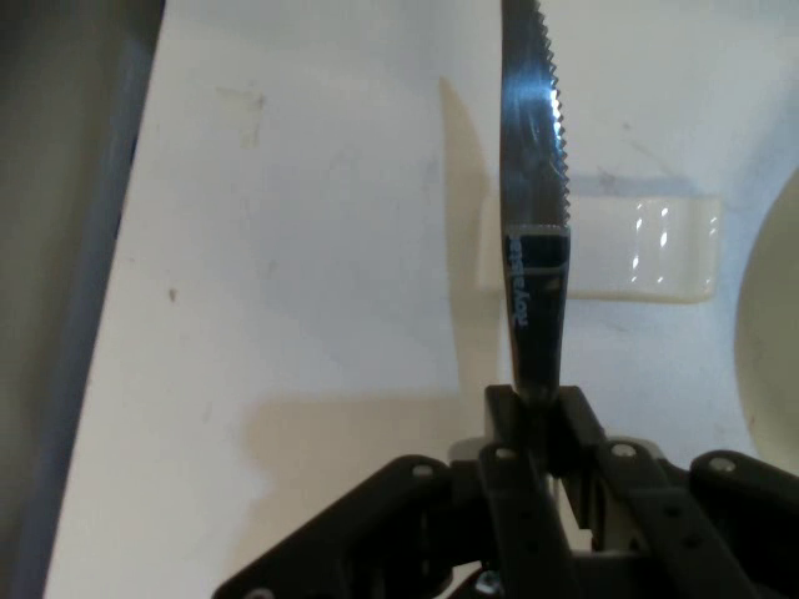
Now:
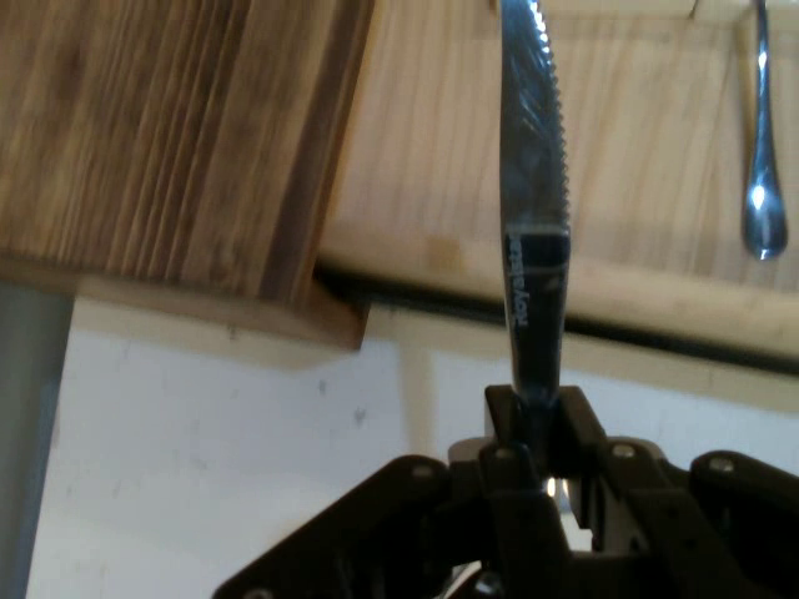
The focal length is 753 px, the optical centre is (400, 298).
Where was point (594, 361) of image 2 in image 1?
out of view
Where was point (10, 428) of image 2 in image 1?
out of view
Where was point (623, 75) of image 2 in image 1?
out of view
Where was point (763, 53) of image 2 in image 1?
out of view
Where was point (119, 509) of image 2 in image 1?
[291, 19]
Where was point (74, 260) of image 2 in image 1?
out of view
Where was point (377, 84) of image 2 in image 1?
out of view
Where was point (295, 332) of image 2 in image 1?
out of view
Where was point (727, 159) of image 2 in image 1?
out of view
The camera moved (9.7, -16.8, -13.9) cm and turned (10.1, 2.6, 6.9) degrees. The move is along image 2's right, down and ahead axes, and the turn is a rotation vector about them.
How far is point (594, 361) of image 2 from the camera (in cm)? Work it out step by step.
Match in image 1: out of view, so can't triangulate
Estimated depth ~ 40.9 cm
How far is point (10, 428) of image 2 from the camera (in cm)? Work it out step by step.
Match in image 1: out of view, so can't triangulate
Estimated depth ~ 46.4 cm
